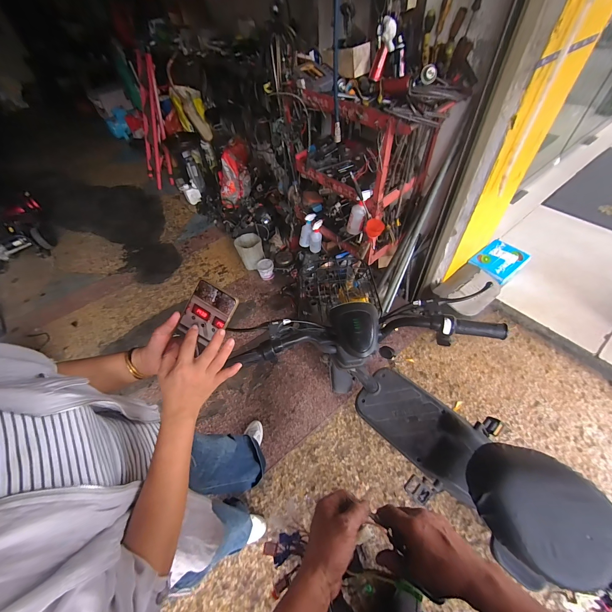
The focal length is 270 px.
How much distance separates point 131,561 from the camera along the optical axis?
12.54 inches

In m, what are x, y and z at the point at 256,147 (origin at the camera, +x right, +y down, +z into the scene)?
(-0.425, -1.357, 2.358)

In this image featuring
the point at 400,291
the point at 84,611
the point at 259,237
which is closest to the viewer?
the point at 84,611

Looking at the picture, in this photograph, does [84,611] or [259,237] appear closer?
[84,611]

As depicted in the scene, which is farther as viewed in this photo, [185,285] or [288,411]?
[185,285]

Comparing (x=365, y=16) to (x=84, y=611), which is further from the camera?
(x=365, y=16)

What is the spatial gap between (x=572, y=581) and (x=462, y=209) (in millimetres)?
1221

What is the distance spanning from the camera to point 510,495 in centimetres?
60.9

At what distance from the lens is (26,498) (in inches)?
10.79

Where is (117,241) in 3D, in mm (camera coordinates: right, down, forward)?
(-1552, -531, 2261)

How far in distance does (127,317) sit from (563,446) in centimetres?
239.8

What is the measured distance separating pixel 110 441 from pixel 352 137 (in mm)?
1674

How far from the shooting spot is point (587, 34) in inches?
35.77

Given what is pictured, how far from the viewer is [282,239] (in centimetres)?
201.7

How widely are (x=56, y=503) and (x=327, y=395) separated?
1209 millimetres

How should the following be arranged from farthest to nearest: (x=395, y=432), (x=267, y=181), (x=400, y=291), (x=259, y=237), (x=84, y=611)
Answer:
(x=267, y=181)
(x=259, y=237)
(x=400, y=291)
(x=395, y=432)
(x=84, y=611)

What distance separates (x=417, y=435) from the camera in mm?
1039

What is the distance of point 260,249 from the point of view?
1.91 metres

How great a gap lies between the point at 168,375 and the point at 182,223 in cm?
229.3

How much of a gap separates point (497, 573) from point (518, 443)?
3.767 feet

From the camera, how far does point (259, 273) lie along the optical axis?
1.84m

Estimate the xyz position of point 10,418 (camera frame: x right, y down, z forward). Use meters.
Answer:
(-0.338, 0.129, 0.314)

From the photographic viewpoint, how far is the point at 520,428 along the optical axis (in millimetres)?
1231
